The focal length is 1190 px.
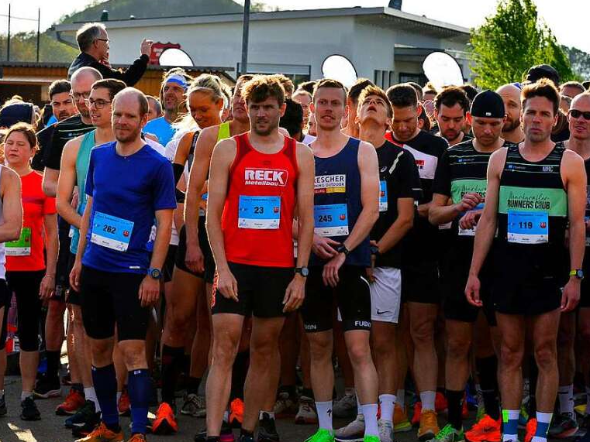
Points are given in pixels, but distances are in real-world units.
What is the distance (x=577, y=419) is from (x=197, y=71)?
50.7 ft

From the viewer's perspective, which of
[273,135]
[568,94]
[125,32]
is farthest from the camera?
[125,32]

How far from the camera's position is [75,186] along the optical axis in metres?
7.93

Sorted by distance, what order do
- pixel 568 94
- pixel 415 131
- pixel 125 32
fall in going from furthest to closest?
pixel 125 32, pixel 568 94, pixel 415 131

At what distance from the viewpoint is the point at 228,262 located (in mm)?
6814

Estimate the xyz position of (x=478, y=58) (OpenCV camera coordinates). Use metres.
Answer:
(6.81, -6.04, 44.49)

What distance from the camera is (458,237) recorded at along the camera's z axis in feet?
25.1

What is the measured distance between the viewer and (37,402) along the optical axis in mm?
8711

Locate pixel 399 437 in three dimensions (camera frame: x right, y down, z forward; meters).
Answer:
(0.68, 1.41, 7.75)

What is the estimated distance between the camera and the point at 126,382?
8.29 meters

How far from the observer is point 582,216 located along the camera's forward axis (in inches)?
270

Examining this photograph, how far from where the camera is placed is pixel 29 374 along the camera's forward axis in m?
8.22

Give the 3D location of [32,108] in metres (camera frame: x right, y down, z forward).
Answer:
(-2.46, -1.05, 11.18)

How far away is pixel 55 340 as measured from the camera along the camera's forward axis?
8.91 metres

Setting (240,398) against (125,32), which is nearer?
(240,398)

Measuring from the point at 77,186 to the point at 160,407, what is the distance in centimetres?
155

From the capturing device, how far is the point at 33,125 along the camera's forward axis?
10953mm

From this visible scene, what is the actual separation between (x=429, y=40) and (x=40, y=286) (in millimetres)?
40444

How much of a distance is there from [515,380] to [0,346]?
10.8 ft

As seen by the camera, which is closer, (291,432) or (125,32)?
(291,432)

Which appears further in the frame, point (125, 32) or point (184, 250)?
point (125, 32)

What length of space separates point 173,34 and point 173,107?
38.4 meters

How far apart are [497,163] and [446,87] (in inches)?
59.2
